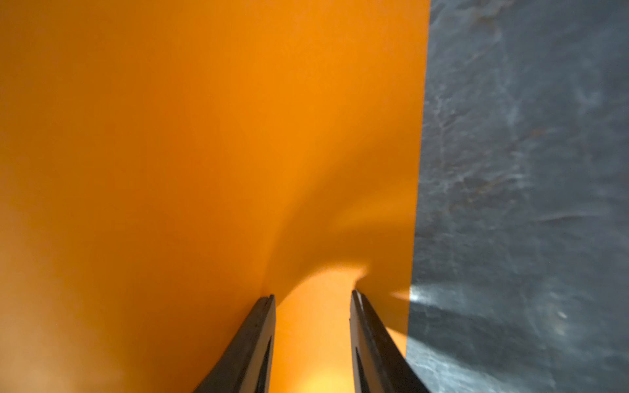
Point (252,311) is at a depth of 0.09 metres.
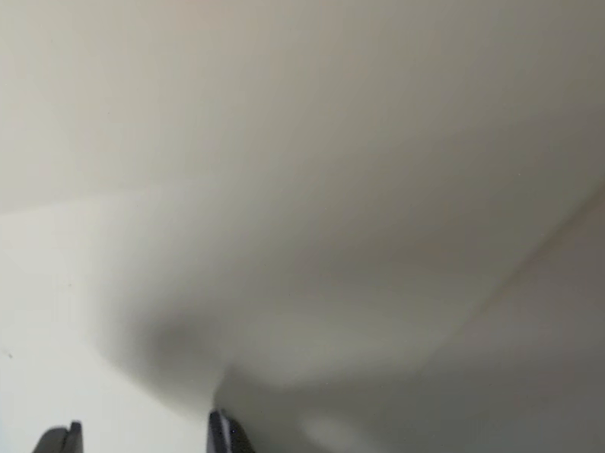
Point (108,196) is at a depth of 0.09 metres.
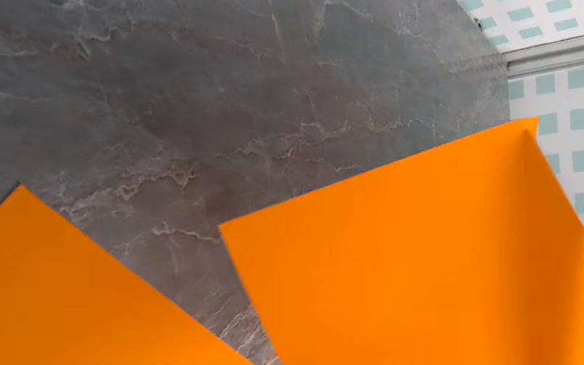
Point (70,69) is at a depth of 0.19 metres.
